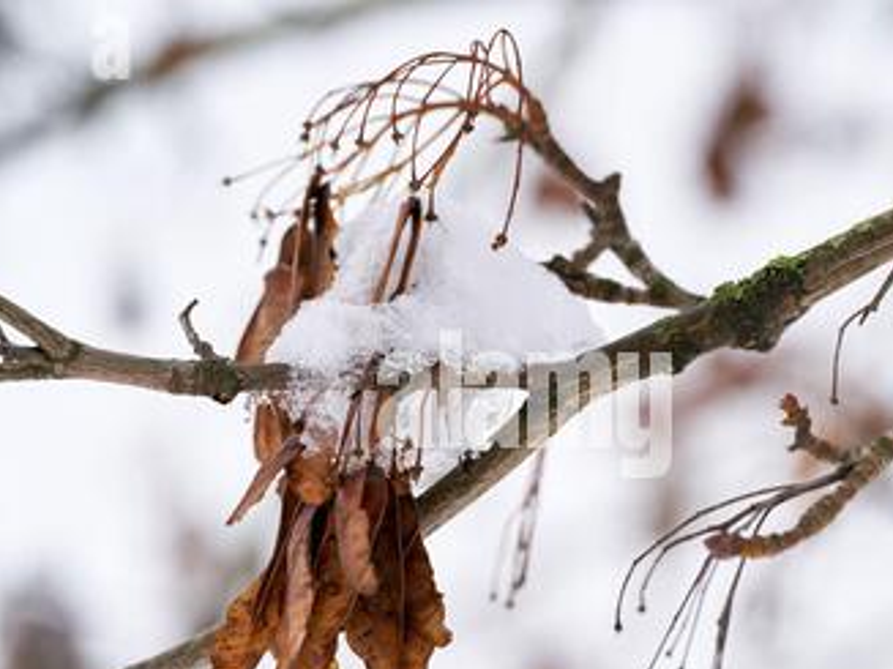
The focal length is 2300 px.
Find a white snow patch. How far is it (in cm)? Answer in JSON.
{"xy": [430, 318], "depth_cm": 43.7}
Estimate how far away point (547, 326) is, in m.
0.458
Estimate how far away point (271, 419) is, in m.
0.440
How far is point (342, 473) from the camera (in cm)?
42.0
